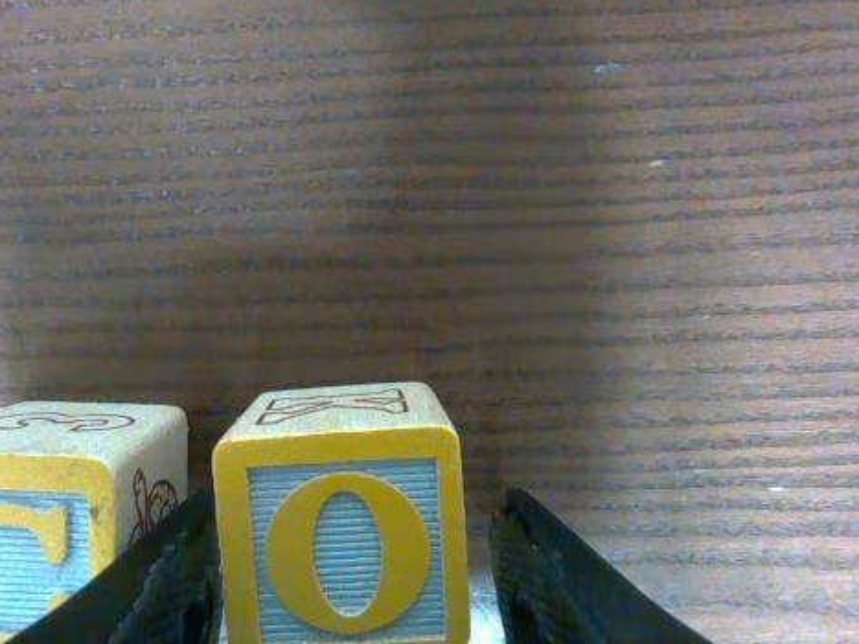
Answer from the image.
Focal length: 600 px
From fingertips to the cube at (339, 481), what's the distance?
29 mm from the fingertips.

